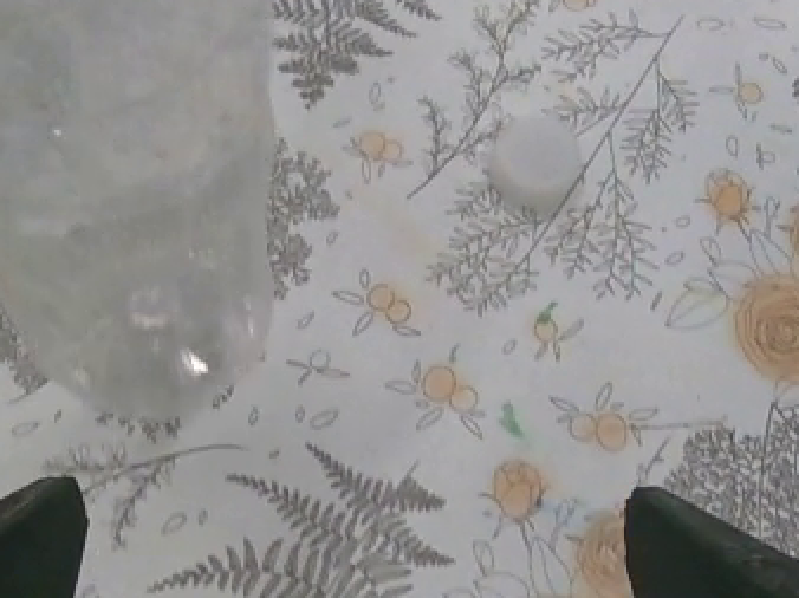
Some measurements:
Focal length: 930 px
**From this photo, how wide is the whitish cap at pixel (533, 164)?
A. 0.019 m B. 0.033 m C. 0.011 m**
B

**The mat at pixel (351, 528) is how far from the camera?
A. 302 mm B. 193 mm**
A

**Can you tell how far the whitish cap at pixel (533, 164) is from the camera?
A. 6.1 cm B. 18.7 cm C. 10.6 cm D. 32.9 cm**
D

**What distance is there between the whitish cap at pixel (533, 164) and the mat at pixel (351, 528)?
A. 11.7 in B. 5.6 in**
B

